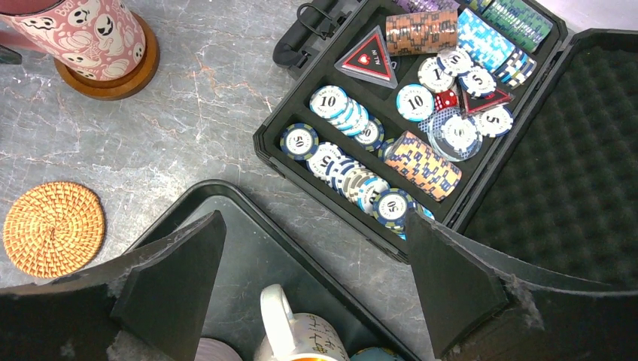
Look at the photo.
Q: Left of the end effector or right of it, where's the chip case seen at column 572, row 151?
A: right
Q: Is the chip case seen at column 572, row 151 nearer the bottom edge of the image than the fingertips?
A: no
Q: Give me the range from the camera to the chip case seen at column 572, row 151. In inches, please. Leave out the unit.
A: 13
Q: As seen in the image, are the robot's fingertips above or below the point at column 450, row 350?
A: above
